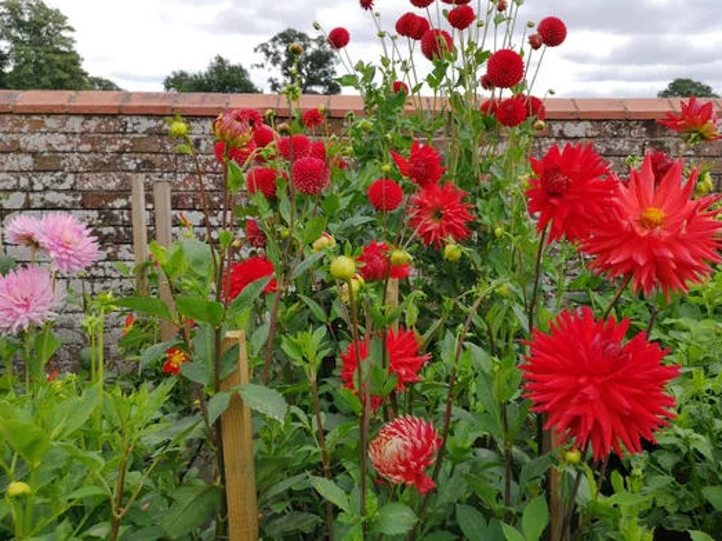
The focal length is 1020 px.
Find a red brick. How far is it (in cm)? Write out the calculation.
Position in the image: (43, 102)
Edge pixels: (13, 105), (71, 98)
Span in the image = sqrt((71 - 13)^2 + (105 - 98)^2) = 58 px
Physical span: about 27.7 cm
Depth = focal length * physical span / span in the image = 1020 * 27.7 / 58 = 487.1 cm
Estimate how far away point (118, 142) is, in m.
4.85
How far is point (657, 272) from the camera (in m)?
1.79
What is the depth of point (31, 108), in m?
4.83
